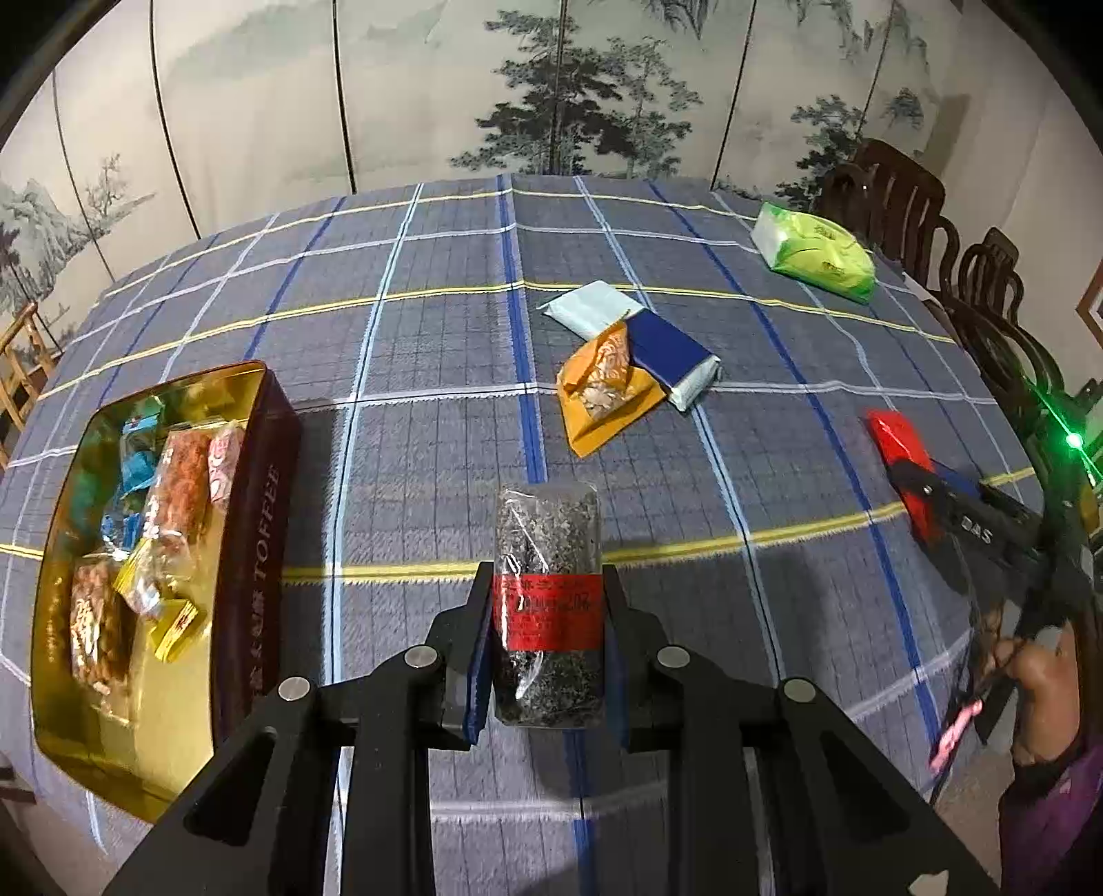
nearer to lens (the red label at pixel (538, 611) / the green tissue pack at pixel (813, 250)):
The red label.
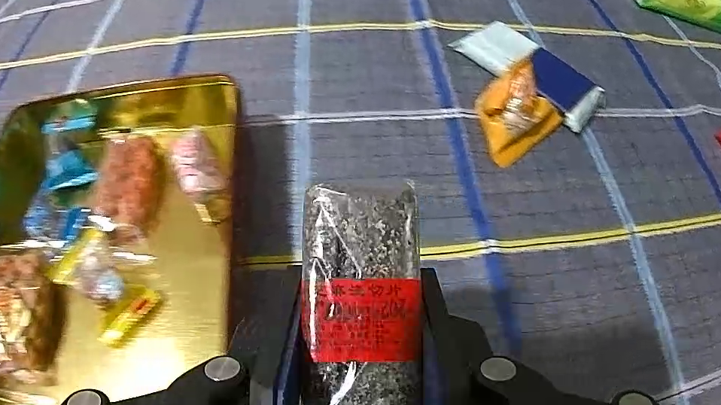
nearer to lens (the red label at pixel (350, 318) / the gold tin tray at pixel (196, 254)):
The red label.
